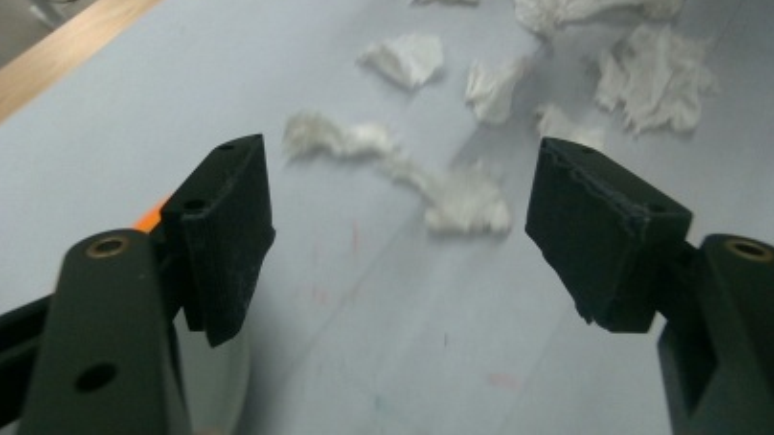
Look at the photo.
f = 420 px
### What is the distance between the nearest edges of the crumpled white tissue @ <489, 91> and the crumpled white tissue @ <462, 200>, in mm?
34

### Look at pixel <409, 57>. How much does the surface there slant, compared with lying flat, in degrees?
3

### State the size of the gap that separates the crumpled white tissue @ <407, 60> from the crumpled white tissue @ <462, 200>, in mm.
55

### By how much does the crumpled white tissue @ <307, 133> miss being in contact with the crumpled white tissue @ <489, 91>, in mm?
53

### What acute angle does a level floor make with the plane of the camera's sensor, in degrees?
26

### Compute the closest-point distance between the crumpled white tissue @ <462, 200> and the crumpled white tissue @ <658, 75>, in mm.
84

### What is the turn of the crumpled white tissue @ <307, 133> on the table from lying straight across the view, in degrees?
1

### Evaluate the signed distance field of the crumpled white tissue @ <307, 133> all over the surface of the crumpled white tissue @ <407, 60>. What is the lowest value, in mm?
39

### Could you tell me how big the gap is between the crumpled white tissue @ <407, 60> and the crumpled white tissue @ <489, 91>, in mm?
21

